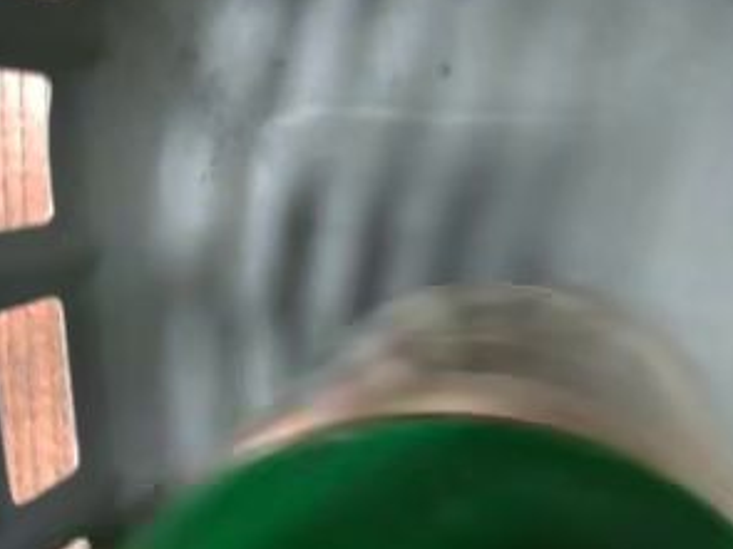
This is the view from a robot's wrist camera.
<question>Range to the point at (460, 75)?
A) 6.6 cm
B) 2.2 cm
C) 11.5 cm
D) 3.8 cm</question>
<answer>C) 11.5 cm</answer>
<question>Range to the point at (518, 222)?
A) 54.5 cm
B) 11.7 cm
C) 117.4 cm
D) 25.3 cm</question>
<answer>B) 11.7 cm</answer>
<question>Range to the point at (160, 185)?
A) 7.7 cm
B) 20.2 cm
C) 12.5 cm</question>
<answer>C) 12.5 cm</answer>
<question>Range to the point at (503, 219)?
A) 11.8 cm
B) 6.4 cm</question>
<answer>A) 11.8 cm</answer>
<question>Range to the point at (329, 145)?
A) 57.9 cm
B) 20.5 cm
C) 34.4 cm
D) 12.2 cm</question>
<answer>D) 12.2 cm</answer>
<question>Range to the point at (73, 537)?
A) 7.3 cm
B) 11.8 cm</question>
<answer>B) 11.8 cm</answer>
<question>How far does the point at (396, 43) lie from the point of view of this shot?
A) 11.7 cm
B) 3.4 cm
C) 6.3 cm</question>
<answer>A) 11.7 cm</answer>
